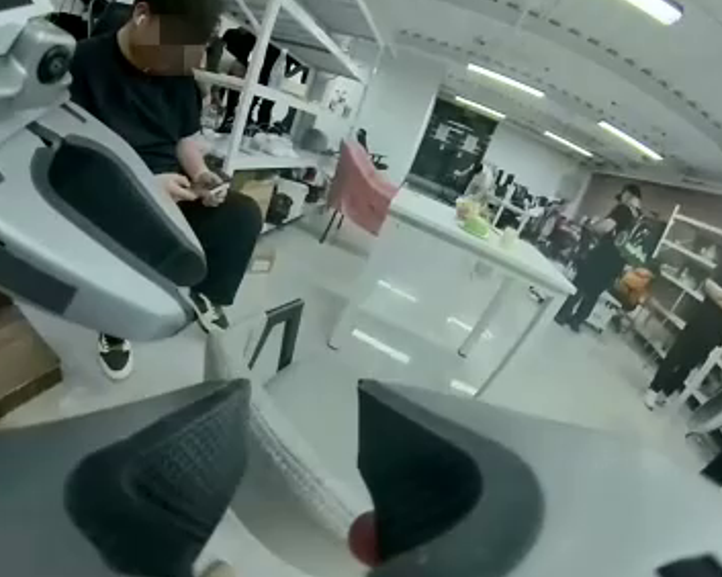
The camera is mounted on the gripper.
real distance pixel (379,215) to pixel (469,95): 4.64 m
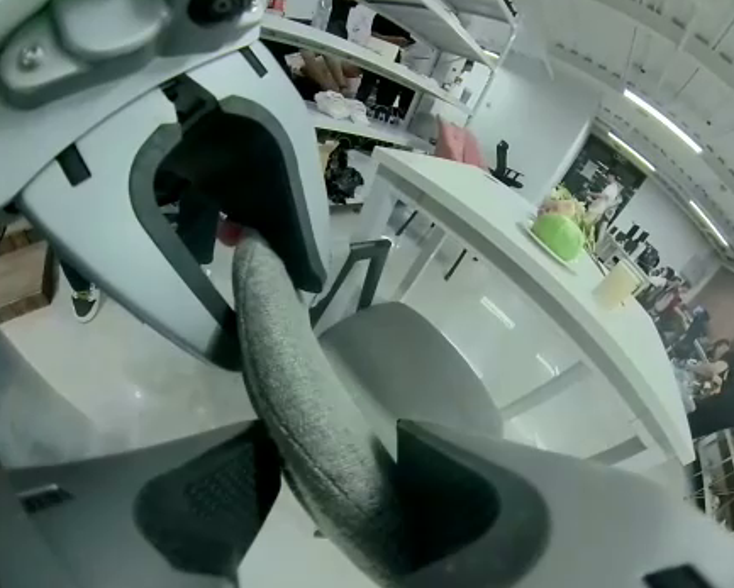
real distance pixel (482,185) to pixel (499,370): 1.12 m
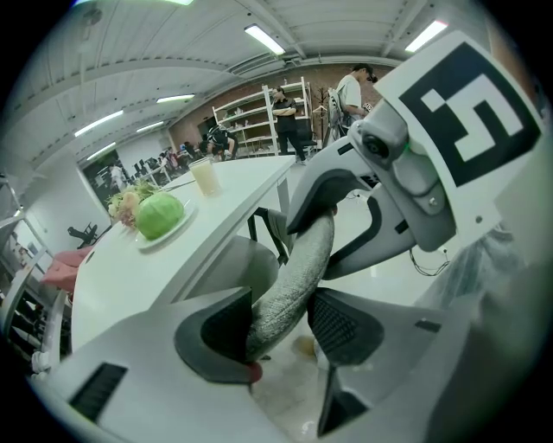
real distance pixel (198,135) to pixel (381,257): 5.92 m
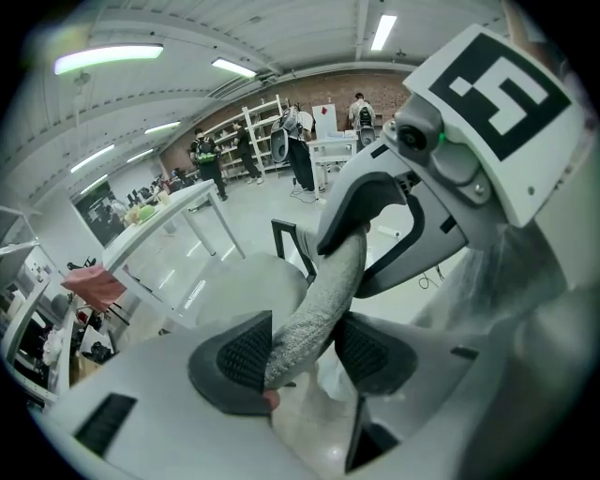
real distance pixel (267,246) to pixel (263,141): 3.77 m
